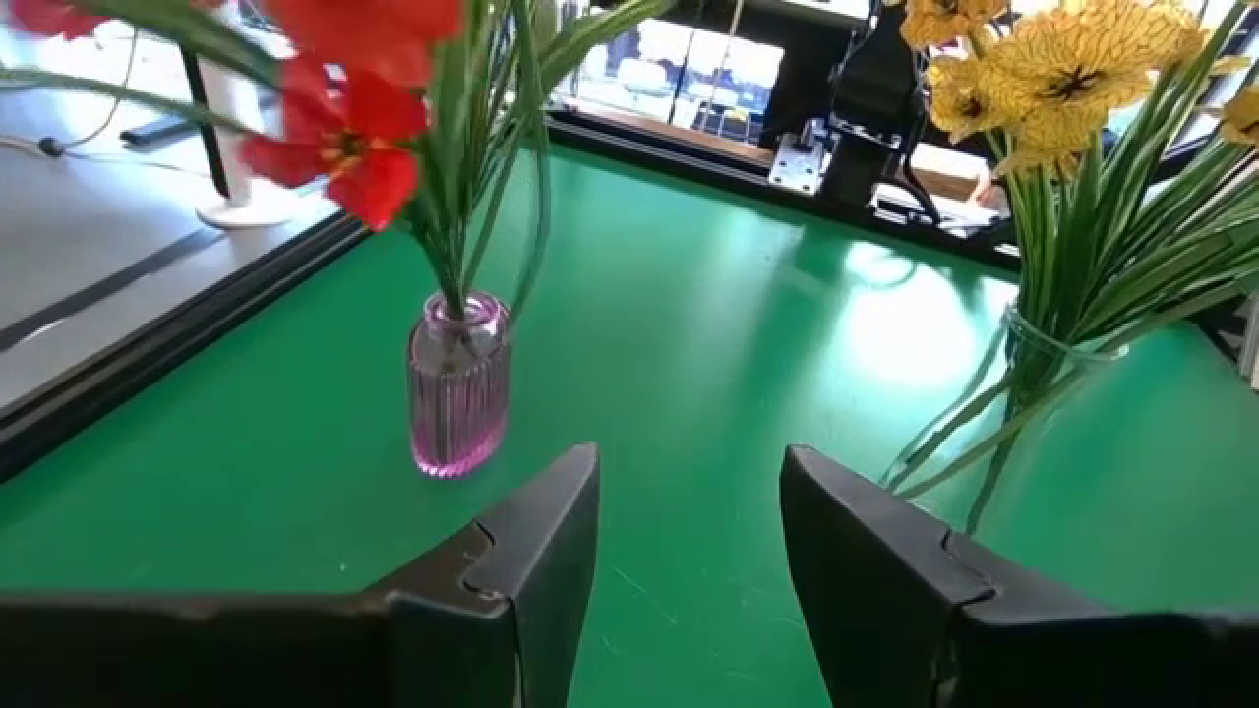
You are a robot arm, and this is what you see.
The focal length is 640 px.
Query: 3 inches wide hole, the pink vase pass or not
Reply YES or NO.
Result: YES
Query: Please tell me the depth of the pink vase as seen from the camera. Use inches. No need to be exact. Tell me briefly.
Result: Its depth is about 11 inches.
